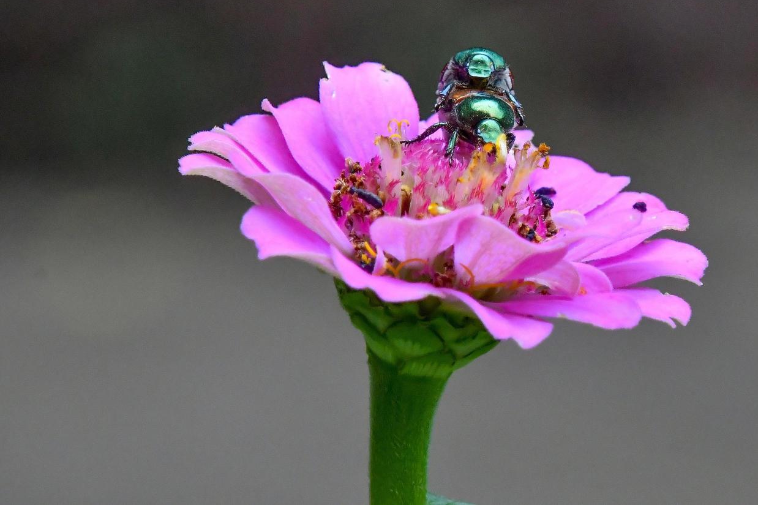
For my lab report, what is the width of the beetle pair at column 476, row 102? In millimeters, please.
The beetle pair at column 476, row 102: about 10 mm.
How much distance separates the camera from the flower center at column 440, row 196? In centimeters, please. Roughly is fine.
Its depth is about 16 cm.
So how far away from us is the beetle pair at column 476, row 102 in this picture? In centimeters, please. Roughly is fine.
The beetle pair at column 476, row 102 sits about 16 cm away.
